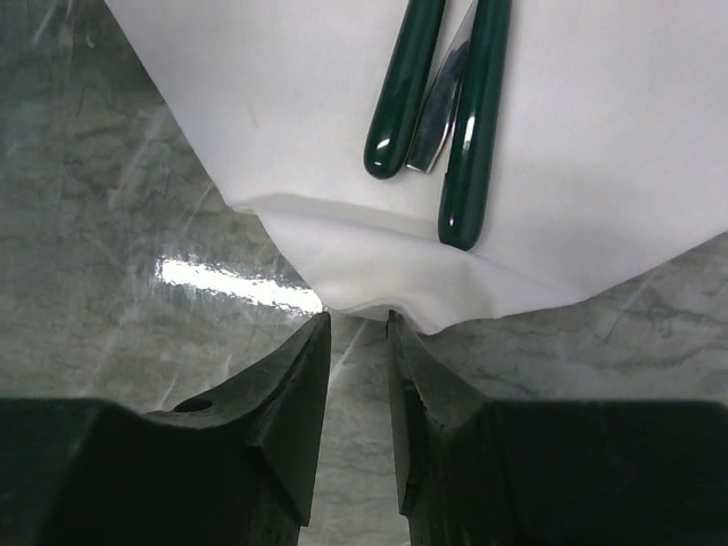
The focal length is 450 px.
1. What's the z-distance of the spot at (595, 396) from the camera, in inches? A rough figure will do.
about 7 inches
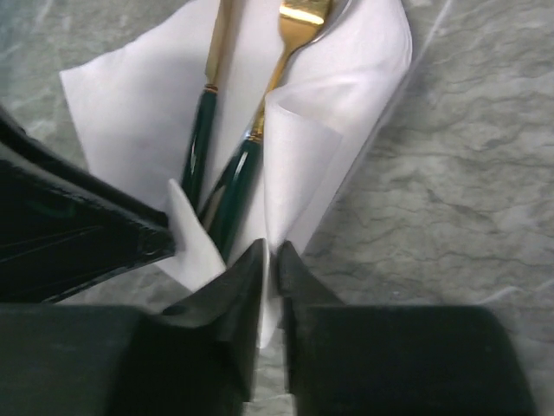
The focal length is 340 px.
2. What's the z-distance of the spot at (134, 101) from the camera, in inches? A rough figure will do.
about 9 inches
